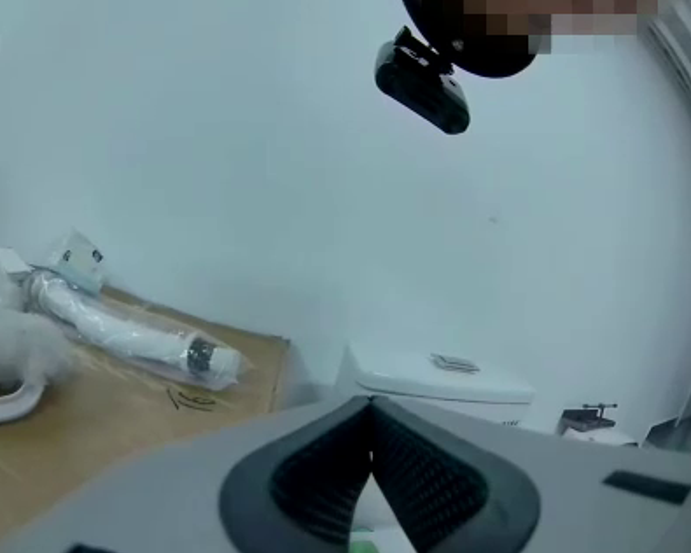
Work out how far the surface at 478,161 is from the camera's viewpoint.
544 mm

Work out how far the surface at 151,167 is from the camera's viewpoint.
448 mm

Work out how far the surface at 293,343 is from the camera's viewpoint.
530 mm

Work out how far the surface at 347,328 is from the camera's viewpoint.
542 mm

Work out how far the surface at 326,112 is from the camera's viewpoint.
486 mm

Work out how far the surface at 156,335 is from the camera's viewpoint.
320 mm

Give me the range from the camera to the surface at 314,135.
489 mm

